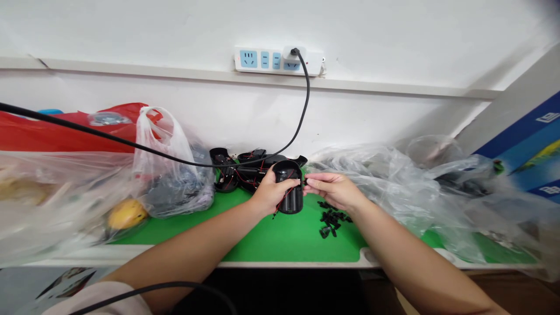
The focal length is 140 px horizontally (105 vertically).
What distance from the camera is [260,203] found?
25.2cm

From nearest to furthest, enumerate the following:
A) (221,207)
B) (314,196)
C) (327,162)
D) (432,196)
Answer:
(432,196), (221,207), (314,196), (327,162)

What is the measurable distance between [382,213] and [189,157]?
15.60 inches

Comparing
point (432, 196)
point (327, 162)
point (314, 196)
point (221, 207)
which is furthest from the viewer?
point (327, 162)

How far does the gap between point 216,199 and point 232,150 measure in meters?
0.238

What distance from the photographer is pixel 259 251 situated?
0.279 meters

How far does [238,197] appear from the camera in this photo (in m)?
0.382

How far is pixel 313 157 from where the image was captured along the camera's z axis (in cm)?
51.5

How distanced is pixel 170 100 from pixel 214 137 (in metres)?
0.170

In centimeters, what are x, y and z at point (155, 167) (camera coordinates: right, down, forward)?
(-25.1, 2.6, 27.1)

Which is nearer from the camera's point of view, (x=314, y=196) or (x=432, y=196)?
(x=432, y=196)

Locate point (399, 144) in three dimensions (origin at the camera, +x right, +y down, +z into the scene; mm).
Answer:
(414, -61, 491)

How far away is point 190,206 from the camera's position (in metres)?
0.295

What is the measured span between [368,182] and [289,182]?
0.584 feet

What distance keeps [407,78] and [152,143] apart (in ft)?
1.961

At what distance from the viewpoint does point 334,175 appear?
295 millimetres

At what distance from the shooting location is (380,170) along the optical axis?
1.455 feet

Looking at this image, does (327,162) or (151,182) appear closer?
(151,182)

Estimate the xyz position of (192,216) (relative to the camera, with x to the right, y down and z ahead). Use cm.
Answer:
(-21.4, 18.4, 32.6)

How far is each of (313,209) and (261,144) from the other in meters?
0.321

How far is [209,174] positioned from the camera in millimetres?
367

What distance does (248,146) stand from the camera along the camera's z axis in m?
0.510
